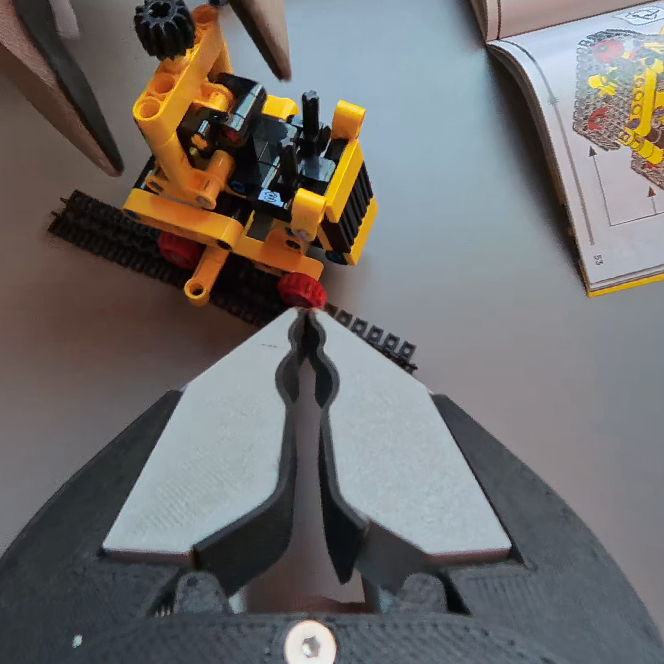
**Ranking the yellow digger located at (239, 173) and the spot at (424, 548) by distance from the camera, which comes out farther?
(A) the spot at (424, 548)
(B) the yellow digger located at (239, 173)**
B

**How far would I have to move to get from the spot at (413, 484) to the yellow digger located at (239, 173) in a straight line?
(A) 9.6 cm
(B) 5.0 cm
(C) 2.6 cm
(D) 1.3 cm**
A

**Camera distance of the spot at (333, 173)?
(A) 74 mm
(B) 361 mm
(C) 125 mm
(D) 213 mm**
C

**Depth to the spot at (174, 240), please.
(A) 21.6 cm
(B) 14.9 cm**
B

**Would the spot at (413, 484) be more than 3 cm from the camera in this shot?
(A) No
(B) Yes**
B

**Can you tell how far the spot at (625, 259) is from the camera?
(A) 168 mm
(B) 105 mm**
A

